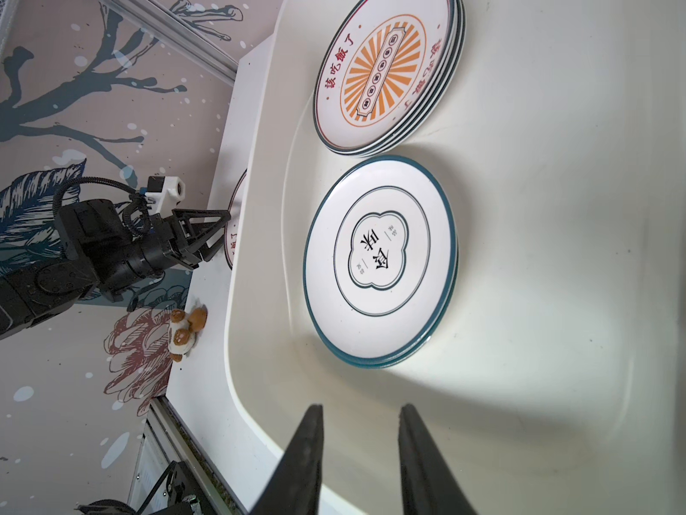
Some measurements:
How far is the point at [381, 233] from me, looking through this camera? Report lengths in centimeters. The camera is 27.8 centimeters from the point at [381, 233].
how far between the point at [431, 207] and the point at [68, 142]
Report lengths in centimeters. approx 66.7 centimeters
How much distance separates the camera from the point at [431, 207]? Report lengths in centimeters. That's 23.3 centimeters.
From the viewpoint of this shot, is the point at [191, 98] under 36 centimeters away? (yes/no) no
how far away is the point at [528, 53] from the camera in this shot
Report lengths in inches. Around 8.5 inches.
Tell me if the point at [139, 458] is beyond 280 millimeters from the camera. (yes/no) yes
